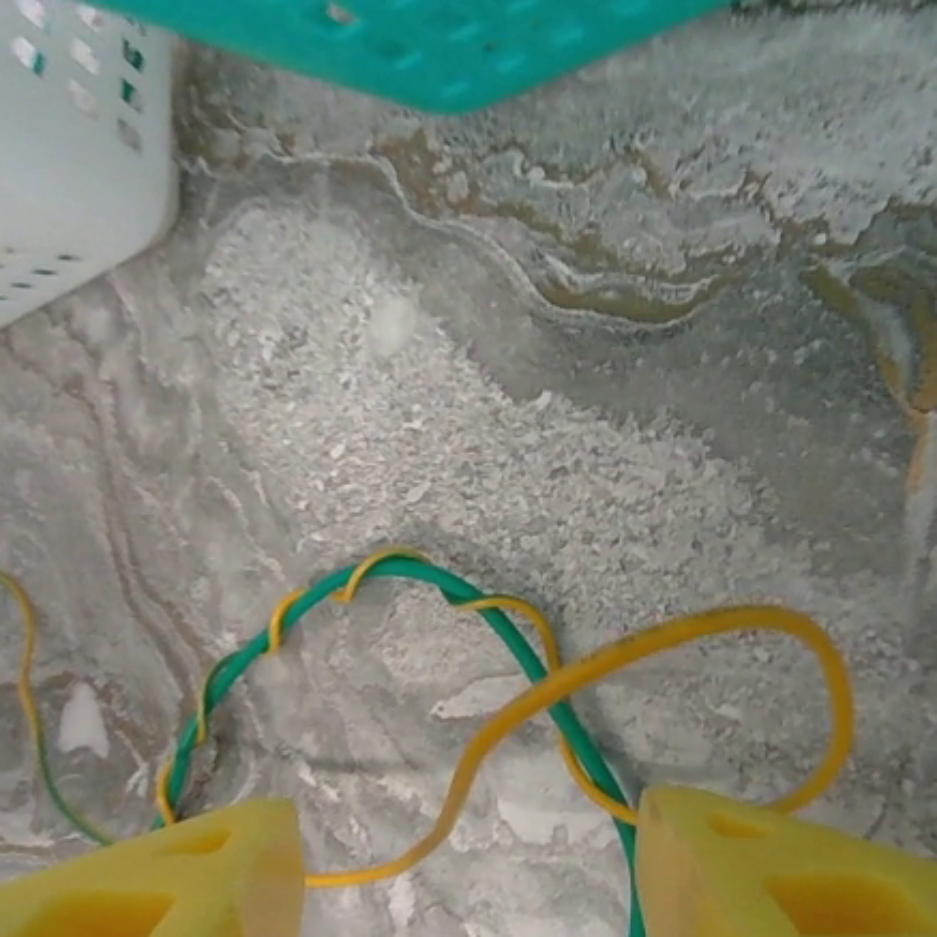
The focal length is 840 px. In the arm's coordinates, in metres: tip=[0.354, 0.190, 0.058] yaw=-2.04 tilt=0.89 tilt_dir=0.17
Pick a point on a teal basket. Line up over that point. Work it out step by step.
Teal basket: pixel (436, 54)
Where the gripper would land: (616, 801)
Gap right in the picture ≈ -0.009 m
Gap up in the picture ≈ 0.114 m
Picture right, in the arm's axes = (cos(yaw), sin(yaw)) = (cos(-2.04), sin(-2.04)) = (-0.452, -0.892)
Picture up, in the arm's axes = (-sin(yaw), cos(yaw)) = (0.892, -0.452)
Move = gap right × picture right + gap up × picture up = -0.009 × (-0.452, -0.892) + 0.114 × (0.892, -0.452) = (0.106, -0.044) m
Target = tip + move = (0.354, 0.190) + (0.106, -0.044) = (0.460, 0.146) m
Distance to move = √(0.106² + (-0.044)²) = 0.115 m
Lined up already (within 0.02 m)? 0.115 ≥ 0.02, so no
